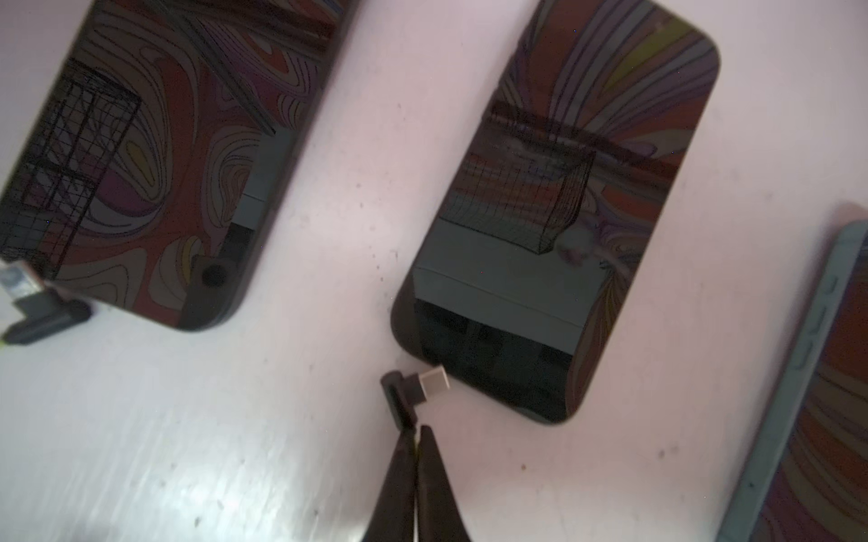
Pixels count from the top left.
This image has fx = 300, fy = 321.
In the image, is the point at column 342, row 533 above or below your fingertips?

Below

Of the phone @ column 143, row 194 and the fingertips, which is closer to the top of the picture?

The phone @ column 143, row 194

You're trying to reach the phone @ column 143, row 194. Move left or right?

Left

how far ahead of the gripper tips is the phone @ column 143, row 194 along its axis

1.2 inches

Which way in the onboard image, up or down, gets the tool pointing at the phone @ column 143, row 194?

Up

